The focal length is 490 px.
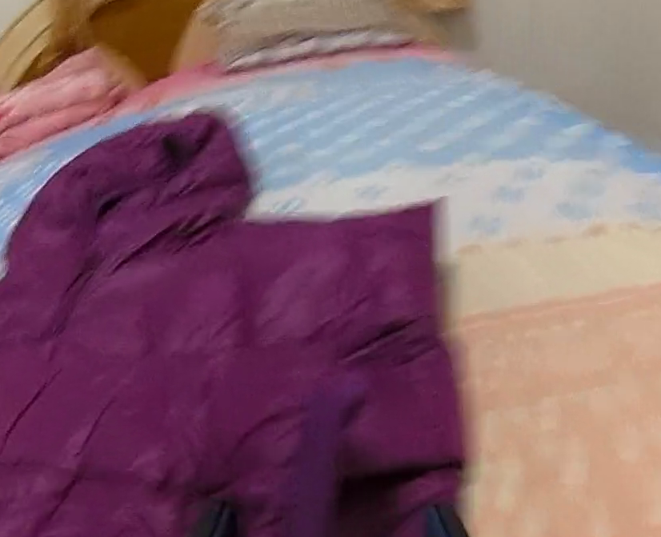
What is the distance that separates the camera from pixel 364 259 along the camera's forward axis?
24.5 cm

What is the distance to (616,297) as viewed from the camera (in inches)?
10.17

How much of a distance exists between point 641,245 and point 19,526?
1.320ft

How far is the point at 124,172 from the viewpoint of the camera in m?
0.477

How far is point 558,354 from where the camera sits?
8.93 inches

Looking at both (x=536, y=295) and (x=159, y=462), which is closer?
(x=159, y=462)

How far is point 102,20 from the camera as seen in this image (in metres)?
1.459

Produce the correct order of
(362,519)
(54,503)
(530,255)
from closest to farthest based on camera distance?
(362,519), (54,503), (530,255)

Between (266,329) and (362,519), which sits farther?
(266,329)

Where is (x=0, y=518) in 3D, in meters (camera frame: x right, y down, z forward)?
(-0.148, 0.100, 0.160)

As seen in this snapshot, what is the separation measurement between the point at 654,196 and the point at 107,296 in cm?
45.8

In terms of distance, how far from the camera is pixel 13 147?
1144mm

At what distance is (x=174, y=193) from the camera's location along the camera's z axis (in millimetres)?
429

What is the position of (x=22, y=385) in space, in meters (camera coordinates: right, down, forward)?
(-0.185, 0.060, 0.247)

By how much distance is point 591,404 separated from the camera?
194 mm

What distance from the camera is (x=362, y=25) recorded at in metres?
1.369

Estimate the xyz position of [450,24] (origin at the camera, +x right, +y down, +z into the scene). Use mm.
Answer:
(424, -919, 1614)

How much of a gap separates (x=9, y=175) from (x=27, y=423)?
0.906 m

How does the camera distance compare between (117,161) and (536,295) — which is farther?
(117,161)

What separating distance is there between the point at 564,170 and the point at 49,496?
0.469 m

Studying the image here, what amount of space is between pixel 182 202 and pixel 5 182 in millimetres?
714

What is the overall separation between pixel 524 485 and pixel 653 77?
1.650 m

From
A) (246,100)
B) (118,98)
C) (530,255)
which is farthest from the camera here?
(118,98)
